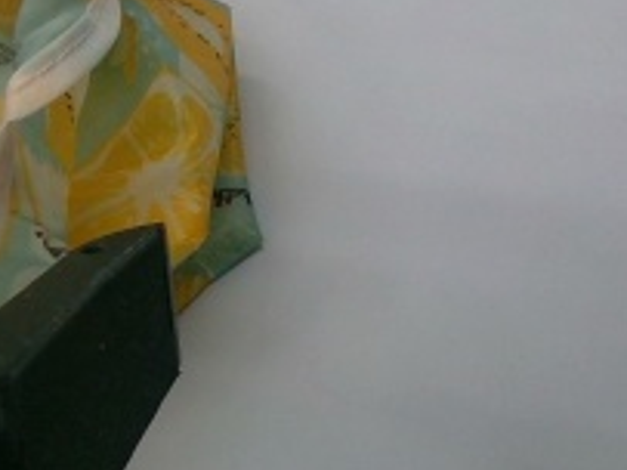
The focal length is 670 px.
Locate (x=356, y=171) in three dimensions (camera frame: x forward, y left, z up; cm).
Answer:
(19.6, -1.3, 1.9)

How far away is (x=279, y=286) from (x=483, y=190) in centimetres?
6.3

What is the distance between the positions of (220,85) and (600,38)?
139mm

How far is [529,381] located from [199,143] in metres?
0.09

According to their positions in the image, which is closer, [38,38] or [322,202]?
[38,38]

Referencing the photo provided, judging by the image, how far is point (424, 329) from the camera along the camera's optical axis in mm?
162

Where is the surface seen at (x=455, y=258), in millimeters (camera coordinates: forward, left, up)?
(173, -38, -6)

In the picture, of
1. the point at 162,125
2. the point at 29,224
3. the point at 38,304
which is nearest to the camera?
the point at 38,304

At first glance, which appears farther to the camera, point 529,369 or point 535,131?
point 535,131

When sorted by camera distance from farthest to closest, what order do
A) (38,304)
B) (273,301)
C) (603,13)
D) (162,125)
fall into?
(603,13) > (273,301) > (162,125) > (38,304)

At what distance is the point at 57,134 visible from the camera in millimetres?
130

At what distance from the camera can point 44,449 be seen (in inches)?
2.74

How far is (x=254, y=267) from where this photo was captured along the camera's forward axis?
0.18m

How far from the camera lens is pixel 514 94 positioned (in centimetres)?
20.9

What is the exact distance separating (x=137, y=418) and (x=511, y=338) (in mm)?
98

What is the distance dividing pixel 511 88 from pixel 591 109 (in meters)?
0.03

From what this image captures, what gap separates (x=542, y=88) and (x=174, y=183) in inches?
5.07

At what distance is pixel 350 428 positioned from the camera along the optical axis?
0.491 ft

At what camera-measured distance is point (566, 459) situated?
139 millimetres

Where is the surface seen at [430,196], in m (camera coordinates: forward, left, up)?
(0.187, -0.033, 0.011)

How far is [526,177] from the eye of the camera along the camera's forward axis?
0.613 ft

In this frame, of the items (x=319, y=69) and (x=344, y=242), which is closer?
(x=344, y=242)

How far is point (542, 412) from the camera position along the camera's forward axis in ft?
0.48
